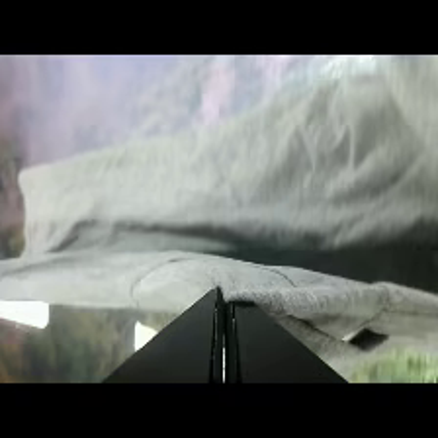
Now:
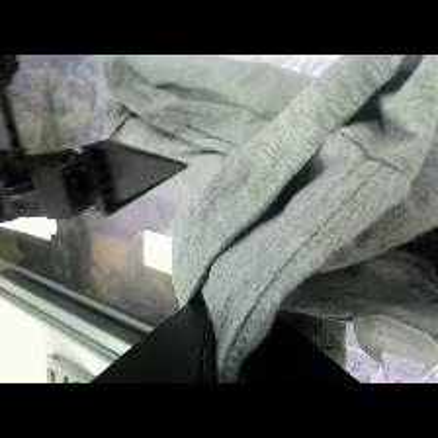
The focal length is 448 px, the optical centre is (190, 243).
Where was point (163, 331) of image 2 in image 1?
on the gripper
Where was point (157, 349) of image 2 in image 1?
on the gripper
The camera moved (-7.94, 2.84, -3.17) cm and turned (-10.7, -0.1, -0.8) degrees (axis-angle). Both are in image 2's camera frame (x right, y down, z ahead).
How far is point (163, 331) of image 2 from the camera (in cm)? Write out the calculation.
Match in image 1: it moves with the camera, so can't triangulate
Depth by eye ≈ 13.1 cm
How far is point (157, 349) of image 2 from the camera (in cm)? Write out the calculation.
Match in image 1: it moves with the camera, so can't triangulate
Depth by eye ≈ 11.9 cm
